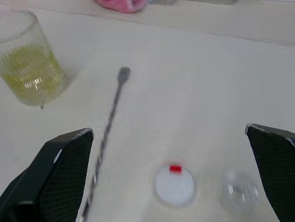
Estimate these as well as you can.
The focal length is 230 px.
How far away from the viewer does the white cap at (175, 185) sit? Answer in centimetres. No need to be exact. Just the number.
21
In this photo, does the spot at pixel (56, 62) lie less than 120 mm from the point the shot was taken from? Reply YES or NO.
NO
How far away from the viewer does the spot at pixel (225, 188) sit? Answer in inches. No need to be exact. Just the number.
8
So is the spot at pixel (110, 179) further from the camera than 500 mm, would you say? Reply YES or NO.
NO
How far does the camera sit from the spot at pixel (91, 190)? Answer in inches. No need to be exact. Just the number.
8
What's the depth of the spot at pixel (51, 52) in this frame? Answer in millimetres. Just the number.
274
